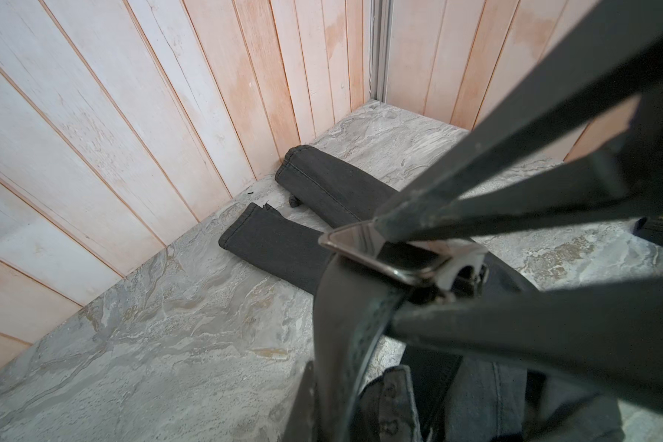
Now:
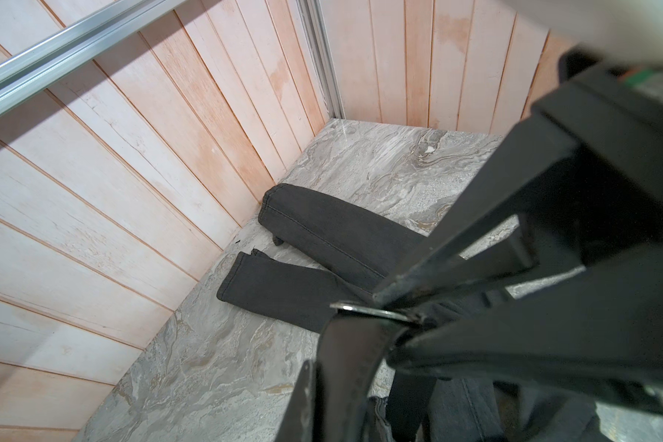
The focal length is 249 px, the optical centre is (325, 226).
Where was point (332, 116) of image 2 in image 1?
[373, 97]
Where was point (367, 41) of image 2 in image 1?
[435, 23]
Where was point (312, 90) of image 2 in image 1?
[362, 61]
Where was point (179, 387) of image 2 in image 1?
[156, 326]
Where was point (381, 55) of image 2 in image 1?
[445, 41]
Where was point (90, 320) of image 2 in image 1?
[74, 223]
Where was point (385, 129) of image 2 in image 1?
[427, 122]
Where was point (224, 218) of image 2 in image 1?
[242, 163]
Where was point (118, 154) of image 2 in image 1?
[151, 45]
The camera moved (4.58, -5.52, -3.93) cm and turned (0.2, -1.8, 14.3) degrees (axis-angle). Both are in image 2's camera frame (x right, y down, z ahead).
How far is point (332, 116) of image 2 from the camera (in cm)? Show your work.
Same point in image 1: (373, 97)
Lens distortion: small, but non-square pixels can throw off triangulation
Estimated depth ~ 71.7 cm
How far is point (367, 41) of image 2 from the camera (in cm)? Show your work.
Same point in image 1: (435, 23)
Lens distortion: small, but non-square pixels can throw off triangulation
Estimated depth ~ 55.0 cm
